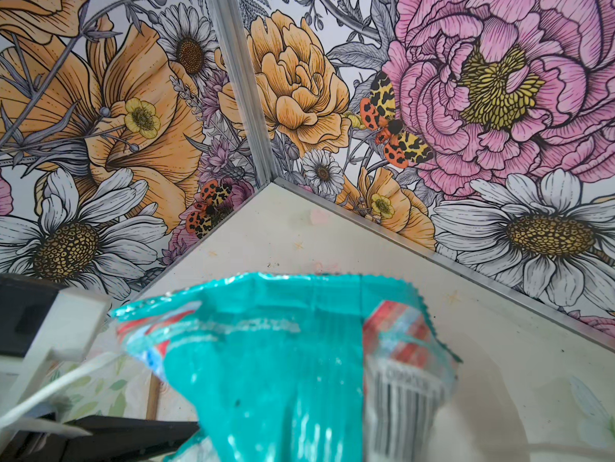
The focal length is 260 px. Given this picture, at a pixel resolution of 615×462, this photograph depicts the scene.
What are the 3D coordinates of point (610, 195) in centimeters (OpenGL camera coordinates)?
(38.4, 4.3, -30.9)

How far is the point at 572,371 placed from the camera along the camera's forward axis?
0.369m

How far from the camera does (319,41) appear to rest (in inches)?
17.84

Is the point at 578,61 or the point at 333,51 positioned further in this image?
the point at 333,51

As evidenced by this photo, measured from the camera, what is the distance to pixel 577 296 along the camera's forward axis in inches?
15.95

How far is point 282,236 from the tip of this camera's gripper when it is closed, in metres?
0.523

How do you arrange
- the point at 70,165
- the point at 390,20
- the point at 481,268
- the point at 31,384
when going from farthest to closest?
the point at 481,268 → the point at 70,165 → the point at 390,20 → the point at 31,384

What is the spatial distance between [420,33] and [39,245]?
65.0 cm

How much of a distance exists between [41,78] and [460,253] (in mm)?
728

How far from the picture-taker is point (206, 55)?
1.768 ft

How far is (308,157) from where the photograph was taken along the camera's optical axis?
0.648 metres

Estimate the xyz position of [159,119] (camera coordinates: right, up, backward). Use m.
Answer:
(-0.276, 0.195, -0.514)

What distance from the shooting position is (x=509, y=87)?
320mm

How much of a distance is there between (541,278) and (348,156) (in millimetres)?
415

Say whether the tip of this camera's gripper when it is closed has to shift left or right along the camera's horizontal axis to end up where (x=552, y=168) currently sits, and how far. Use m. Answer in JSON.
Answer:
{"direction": "right", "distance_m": 0.325}

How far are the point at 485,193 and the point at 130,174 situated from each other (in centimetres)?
63.2

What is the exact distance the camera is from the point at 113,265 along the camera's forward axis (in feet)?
1.794

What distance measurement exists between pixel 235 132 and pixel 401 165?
1.341 ft

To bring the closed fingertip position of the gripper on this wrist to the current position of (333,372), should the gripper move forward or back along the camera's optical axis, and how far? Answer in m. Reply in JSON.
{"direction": "back", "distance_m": 0.025}

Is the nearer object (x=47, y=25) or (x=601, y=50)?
(x=601, y=50)

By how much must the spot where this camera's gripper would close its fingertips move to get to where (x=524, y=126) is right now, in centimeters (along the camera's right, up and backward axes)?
(28.0, 18.3, -23.8)

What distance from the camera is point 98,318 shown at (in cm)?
13.6

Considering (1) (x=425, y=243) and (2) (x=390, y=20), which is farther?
(1) (x=425, y=243)

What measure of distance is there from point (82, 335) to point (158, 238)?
52.3 cm

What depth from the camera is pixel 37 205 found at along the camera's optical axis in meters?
0.425

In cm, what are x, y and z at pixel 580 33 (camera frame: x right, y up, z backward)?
(27.9, 18.8, -26.0)

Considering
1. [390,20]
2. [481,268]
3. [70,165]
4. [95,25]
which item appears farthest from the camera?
[481,268]
